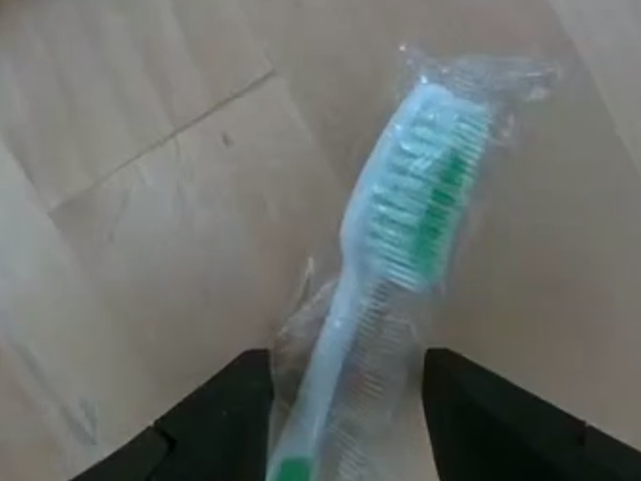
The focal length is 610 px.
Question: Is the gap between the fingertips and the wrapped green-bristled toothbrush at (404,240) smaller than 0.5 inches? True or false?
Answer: False

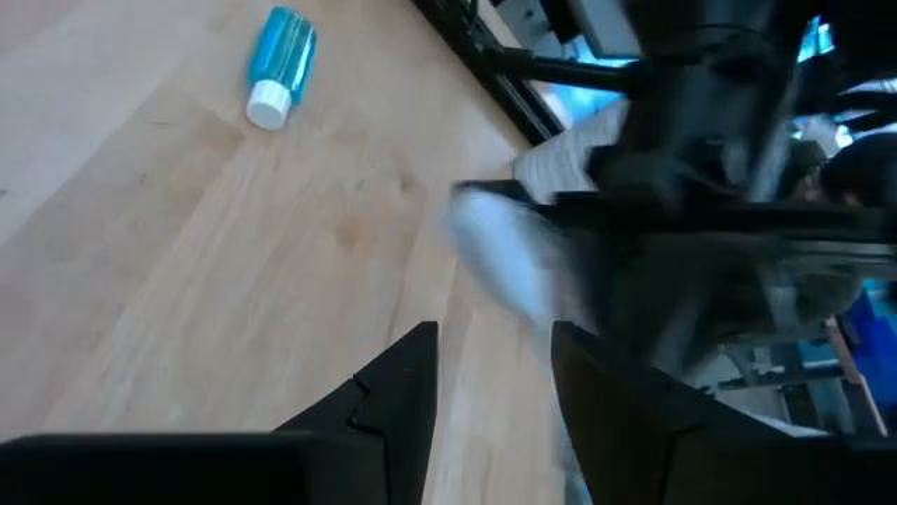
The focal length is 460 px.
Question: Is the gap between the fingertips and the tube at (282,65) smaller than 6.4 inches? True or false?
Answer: False

